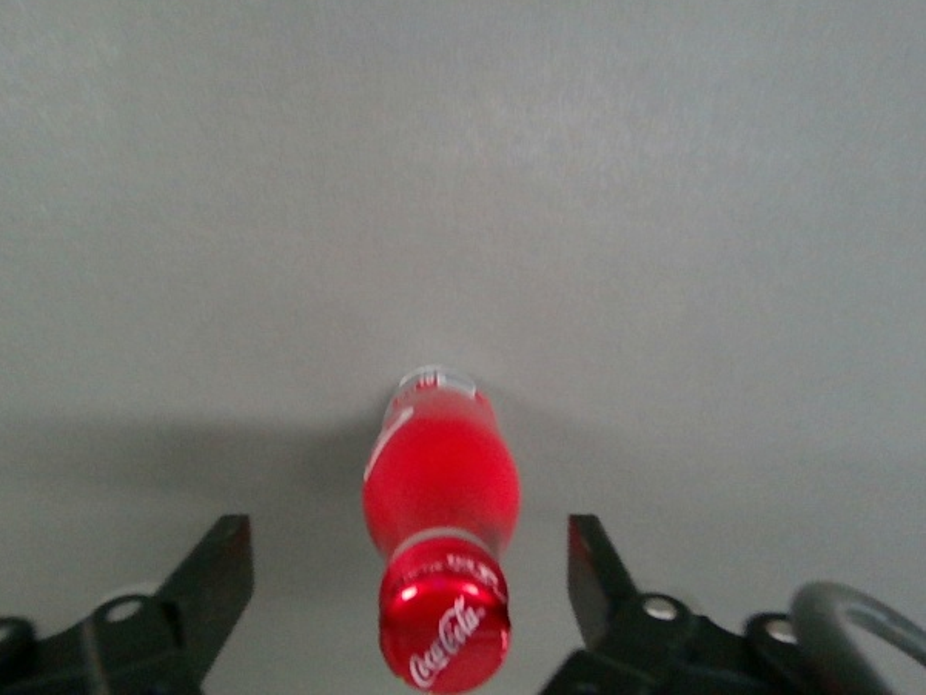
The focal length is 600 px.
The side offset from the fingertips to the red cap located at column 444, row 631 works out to 1.1 centimetres to the right.
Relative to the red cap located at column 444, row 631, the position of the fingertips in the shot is higher.
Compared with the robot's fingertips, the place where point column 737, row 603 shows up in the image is lower.
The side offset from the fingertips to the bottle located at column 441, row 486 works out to 1.0 centimetres to the right.
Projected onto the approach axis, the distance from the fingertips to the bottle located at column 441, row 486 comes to 0.7 centimetres.
